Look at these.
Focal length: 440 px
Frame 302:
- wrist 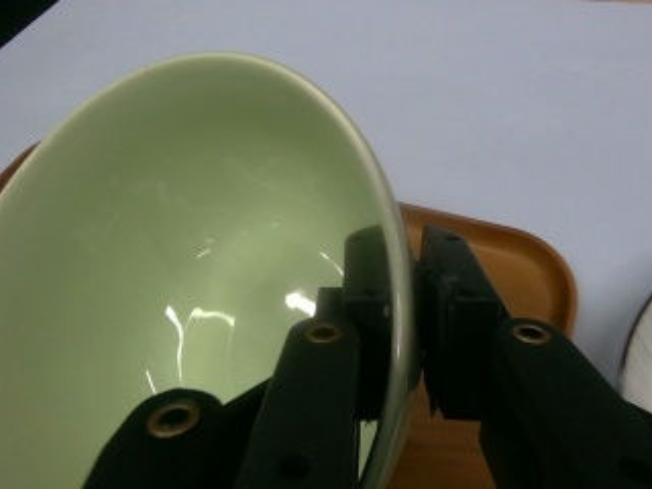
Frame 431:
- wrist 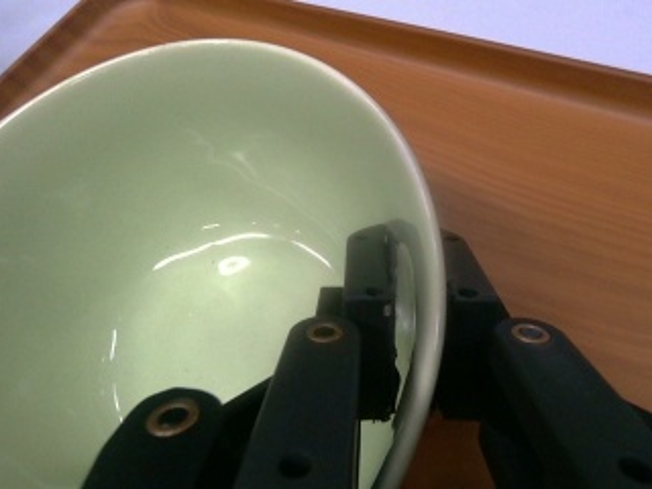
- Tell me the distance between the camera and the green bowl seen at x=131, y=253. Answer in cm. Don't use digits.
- seventeen centimetres
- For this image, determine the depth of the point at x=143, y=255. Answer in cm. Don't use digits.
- seventeen centimetres
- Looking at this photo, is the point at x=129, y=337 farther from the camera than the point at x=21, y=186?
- yep
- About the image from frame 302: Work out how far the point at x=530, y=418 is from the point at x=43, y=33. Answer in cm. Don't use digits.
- fifty-nine centimetres
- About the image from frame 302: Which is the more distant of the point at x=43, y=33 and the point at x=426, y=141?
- the point at x=43, y=33
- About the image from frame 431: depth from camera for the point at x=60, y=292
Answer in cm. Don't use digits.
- sixteen centimetres
